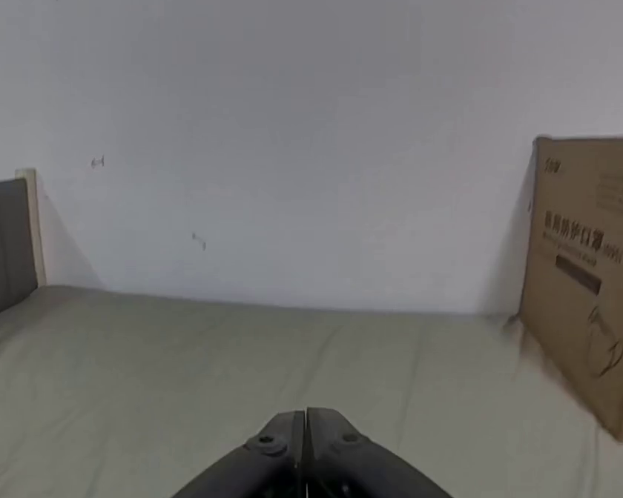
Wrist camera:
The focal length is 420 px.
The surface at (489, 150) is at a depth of 102.0 centimetres.
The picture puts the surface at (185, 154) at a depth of 111.7 centimetres.
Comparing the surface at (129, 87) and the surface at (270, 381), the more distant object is the surface at (129, 87).
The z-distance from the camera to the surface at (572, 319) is 78.4 centimetres.
